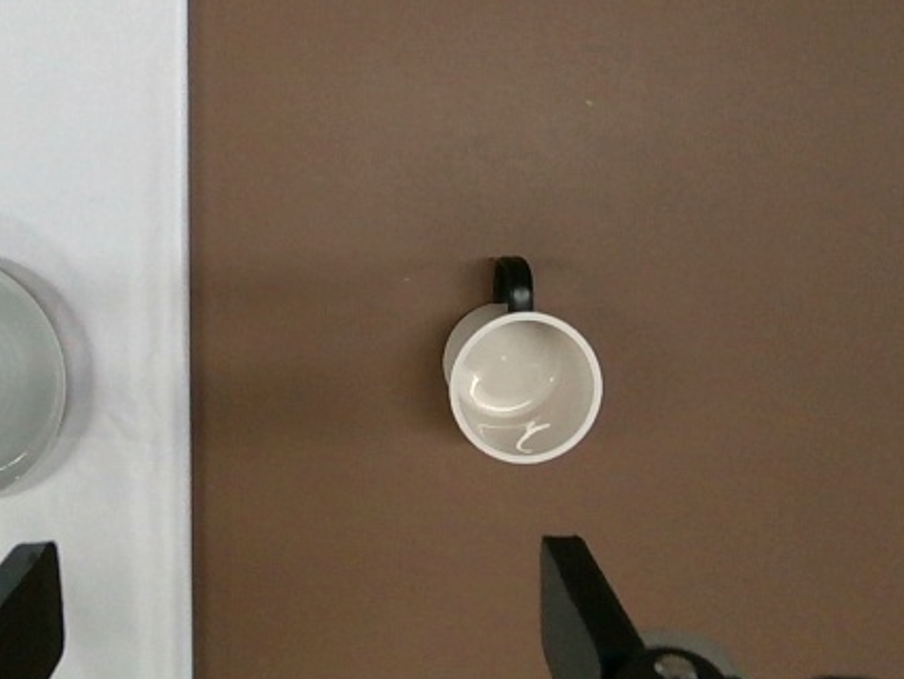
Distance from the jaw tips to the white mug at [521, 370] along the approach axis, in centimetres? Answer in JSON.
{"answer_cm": 42.0}
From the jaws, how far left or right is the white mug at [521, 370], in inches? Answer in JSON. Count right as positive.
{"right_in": 5.3}
